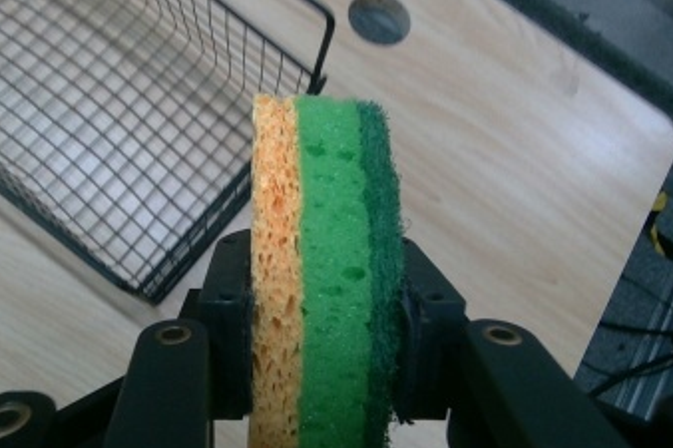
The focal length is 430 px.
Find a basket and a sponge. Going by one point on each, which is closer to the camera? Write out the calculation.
Basket: at (78, 94), depth ≈ 28.1 cm
Sponge: at (325, 229), depth ≈ 7.7 cm
Depths: 7.7 < 28.1
Closer to the camera: sponge
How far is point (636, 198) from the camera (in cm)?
32.0
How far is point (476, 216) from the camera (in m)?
0.298
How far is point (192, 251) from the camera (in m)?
0.264
